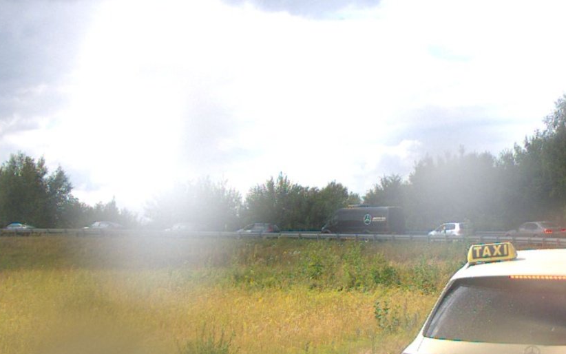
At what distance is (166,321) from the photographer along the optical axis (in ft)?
66.0

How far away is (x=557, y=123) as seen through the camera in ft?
256

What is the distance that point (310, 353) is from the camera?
1616cm

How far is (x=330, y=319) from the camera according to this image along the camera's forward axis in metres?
23.2

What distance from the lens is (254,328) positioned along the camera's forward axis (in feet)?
62.1

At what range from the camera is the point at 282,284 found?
105ft

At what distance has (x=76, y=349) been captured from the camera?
1530 centimetres

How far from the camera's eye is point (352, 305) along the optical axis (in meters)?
26.0

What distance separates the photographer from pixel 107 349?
15692mm
